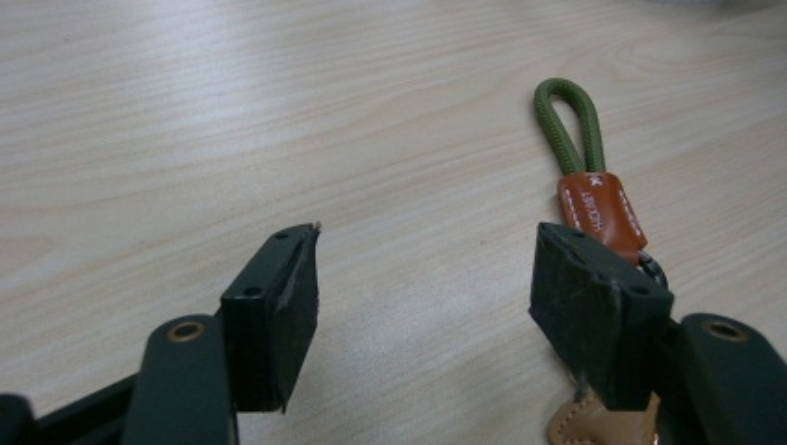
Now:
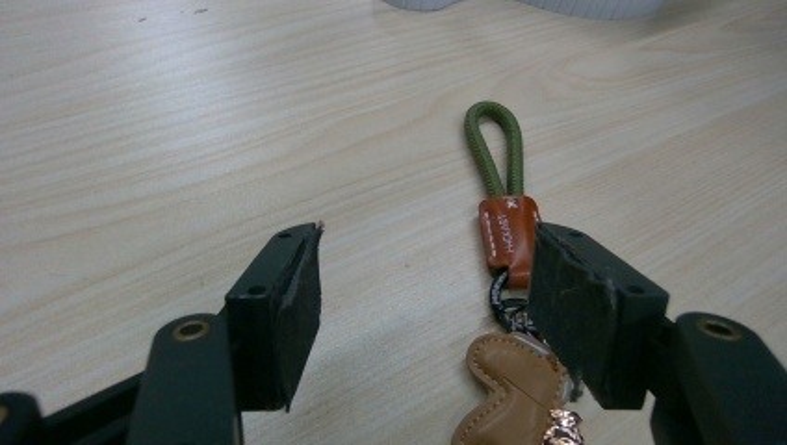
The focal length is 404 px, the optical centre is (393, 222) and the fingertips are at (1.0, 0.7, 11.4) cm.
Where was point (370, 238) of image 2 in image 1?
[441, 212]
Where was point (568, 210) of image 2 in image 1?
[651, 193]
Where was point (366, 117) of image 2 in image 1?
[429, 91]
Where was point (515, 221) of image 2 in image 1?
[602, 199]
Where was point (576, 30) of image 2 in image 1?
[641, 13]
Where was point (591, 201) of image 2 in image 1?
[675, 184]
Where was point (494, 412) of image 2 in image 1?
[593, 403]
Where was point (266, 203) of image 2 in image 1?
[326, 173]
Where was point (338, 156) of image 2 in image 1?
[402, 129]
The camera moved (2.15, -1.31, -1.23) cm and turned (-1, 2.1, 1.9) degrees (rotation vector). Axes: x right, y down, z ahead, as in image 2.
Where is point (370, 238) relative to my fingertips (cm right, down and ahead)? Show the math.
In image 1: (441, 212)
Lens distortion: small
Without the rotation = (441, 212) rotated by (1, -2.1, -1.9) degrees = (426, 204)
Shift in x = 426 - 370 = 56 px
Pixels from centre = 426 - 393 = 33 px
Depth = (focal length * move right - pixels from centre * move ahead) / shift = (404 * 2.15 - 33 * (-1.23)) / 56 = (868.6 - (-40.59)) / 56 = 909.19 / 56 = 16.2 cm
Right of the camera = (x - centre x) * depth / focal length = (370 - 393) * 16.2 / 404 = -0.9 cm
Down from the camera = (y - centre y) * depth / focal length = (238 - 222) * 16.2 / 404 = 0.6 cm
From the fingertips = (right, down, depth) - fingertips = (-0.9, 0.6, 16.2) - (1.0, 0.7, 11.4) = (-1.9, -0.1, 4.8) cm
Between the fingers? no
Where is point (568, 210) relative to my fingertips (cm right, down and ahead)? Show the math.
In image 1: (651, 193)
Lens distortion: small
Without the rotation = (651, 193) rotated by (1, -2.1, -1.9) degrees = (630, 179)
Shift in x = 630 - 568 = 62 px
Pixels from centre = 630 - 393 = 237 px
Depth = (focal length * move right - pixels from centre * move ahead) / shift = (404 * 2.15 - 237 * (-1.23)) / 62 = (868.6 - (-291.51)) / 62 = 1160.11 / 62 = 18.7 cm
Right of the camera = (x - centre x) * depth / focal length = (568 - 393) * 18.7 / 404 = 8.1 cm
Down from the camera = (y - centre y) * depth / focal length = (210 - 222) * 18.7 / 404 = -0.6 cm
From the fingertips = (right, down, depth) - fingertips = (8.1, -0.6, 18.7) - (1.0, 0.7, 11.4) = (7.1, -1.3, 7.3) cm
Between the fingers? no
